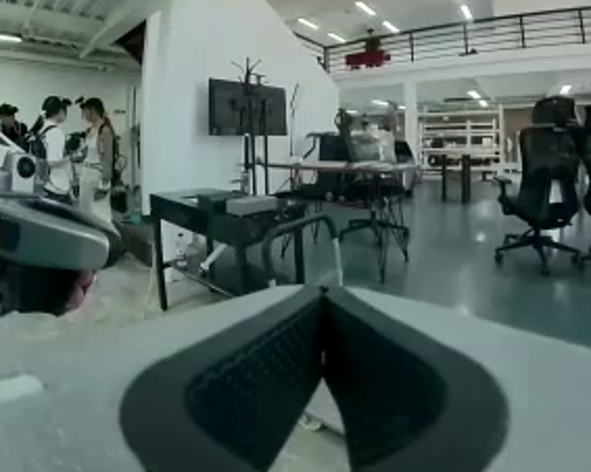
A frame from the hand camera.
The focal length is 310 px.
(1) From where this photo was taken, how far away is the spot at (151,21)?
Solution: The spot at (151,21) sits about 2.8 metres away.
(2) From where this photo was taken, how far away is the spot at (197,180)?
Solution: The spot at (197,180) sits about 3.6 metres away.
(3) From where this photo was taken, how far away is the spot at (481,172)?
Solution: The spot at (481,172) sits about 5.9 metres away.
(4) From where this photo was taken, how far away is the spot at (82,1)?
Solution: The spot at (82,1) sits about 2.7 metres away.
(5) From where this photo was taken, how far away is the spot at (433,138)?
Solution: The spot at (433,138) sits about 6.1 metres away.
